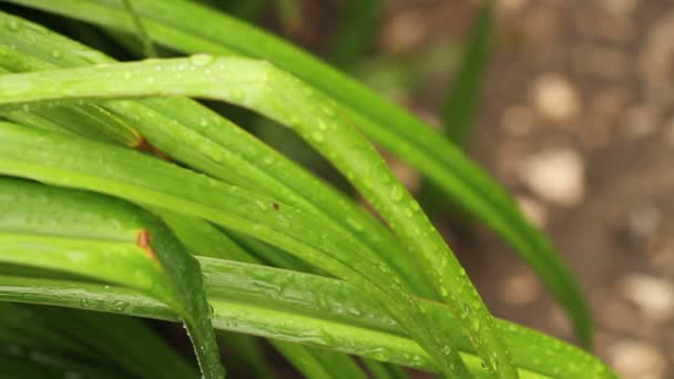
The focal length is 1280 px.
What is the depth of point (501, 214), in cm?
33.0
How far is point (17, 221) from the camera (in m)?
0.255
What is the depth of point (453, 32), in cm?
52.0
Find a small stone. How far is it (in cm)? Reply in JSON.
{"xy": [555, 176], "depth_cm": 49.8}
